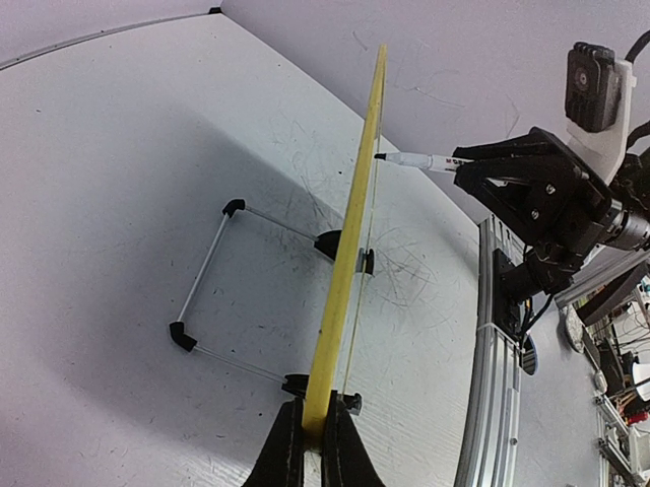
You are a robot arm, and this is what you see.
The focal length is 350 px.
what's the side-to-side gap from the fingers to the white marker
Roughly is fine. right by 7 cm
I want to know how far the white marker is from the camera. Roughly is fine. about 20 cm
